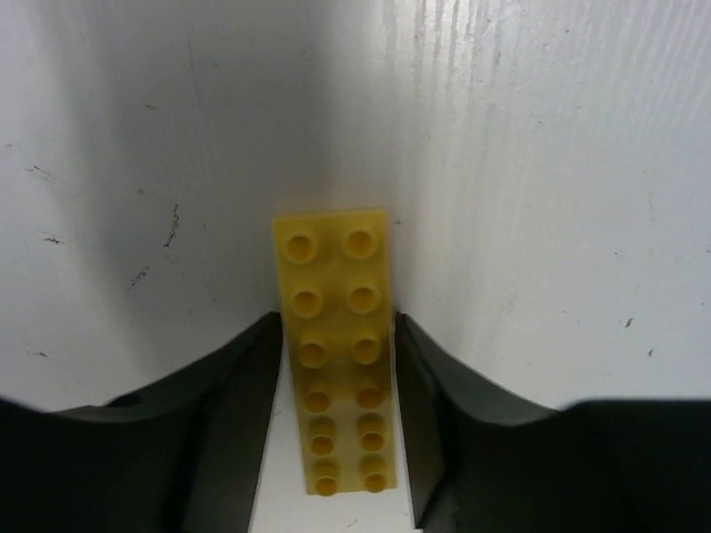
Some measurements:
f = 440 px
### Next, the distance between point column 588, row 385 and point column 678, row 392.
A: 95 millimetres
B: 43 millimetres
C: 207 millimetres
B

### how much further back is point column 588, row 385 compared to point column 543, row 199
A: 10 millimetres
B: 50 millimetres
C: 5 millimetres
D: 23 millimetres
B

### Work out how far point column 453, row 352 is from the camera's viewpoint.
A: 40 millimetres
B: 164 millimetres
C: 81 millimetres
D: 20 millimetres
B

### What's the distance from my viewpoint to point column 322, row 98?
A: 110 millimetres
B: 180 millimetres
A

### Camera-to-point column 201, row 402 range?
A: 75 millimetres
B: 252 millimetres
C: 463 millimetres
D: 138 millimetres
A

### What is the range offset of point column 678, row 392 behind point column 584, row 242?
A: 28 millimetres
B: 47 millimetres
B

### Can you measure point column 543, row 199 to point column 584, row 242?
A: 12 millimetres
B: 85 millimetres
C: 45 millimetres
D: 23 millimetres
D

